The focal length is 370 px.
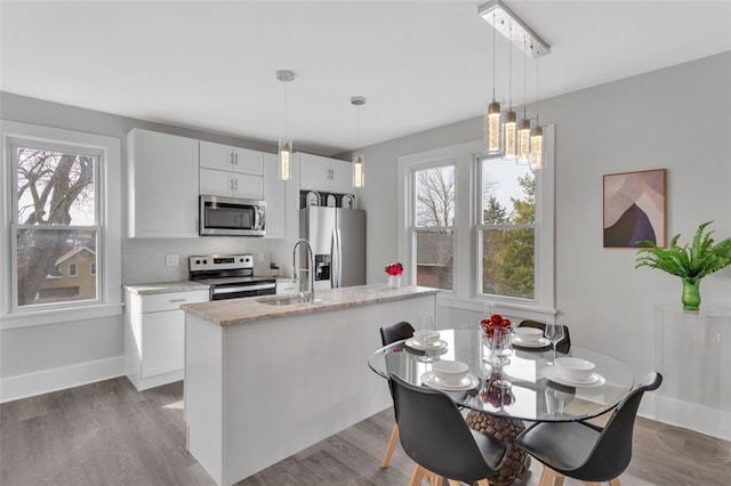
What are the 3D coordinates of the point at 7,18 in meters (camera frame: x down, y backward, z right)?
(-1.27, -2.11, -2.02)

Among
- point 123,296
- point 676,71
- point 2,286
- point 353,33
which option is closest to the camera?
point 353,33

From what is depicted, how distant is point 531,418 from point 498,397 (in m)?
0.18

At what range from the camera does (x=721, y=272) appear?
99.7 inches

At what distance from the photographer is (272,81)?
9.66 feet

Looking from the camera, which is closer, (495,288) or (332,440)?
(332,440)

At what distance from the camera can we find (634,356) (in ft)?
9.43

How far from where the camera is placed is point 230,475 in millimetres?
2076

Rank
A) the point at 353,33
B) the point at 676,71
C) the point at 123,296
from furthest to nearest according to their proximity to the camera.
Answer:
the point at 123,296
the point at 676,71
the point at 353,33

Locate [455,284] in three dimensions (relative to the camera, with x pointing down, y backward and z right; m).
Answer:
(0.45, -4.05, 0.97)

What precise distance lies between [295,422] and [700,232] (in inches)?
113

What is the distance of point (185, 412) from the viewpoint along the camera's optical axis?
2410 mm

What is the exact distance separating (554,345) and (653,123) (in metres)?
1.96

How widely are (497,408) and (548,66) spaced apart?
242cm

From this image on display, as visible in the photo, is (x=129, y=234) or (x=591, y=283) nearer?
(x=591, y=283)

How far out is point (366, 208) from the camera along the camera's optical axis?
5.02 metres

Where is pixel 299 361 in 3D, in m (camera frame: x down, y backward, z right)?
(0.76, -2.39, -0.42)

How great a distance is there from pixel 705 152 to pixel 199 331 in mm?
3560

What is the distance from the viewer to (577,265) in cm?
315

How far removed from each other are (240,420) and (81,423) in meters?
1.58

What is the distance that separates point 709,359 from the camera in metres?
2.50

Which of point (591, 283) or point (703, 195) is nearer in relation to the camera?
point (703, 195)

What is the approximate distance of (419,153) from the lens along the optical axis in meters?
4.34
